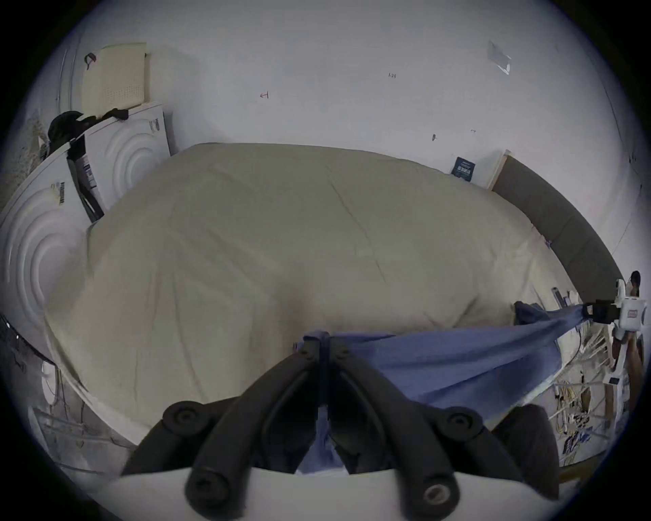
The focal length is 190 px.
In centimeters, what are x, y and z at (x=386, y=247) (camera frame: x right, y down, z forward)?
(12.0, -2.7, 36.7)

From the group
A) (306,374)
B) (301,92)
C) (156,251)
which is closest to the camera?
(306,374)

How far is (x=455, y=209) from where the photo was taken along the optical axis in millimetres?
567

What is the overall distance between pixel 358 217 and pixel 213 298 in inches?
13.28

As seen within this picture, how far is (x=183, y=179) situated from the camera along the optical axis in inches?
19.53

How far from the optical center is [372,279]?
0.31m

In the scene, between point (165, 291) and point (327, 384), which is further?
point (165, 291)

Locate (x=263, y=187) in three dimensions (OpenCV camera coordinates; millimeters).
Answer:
(-168, -201, 478)

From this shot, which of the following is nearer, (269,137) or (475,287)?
(475,287)

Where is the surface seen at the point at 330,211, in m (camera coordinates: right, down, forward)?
(0.009, -0.112, 0.425)

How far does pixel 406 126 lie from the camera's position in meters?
0.85

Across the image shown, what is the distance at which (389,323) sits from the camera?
0.26 meters

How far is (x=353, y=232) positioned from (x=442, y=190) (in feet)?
1.89

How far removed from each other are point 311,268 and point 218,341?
6.96 inches

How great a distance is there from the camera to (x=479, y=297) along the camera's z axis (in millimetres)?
310

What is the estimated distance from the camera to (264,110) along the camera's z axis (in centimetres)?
79.1

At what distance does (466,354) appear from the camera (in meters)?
0.20

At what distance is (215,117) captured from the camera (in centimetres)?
78.0

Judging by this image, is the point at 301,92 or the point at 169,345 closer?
the point at 169,345

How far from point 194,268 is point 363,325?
0.29 m

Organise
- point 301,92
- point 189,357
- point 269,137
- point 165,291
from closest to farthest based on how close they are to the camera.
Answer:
point 189,357 → point 165,291 → point 301,92 → point 269,137

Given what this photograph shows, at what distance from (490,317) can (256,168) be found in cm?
75.9

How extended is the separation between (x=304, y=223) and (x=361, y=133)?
33.08 inches
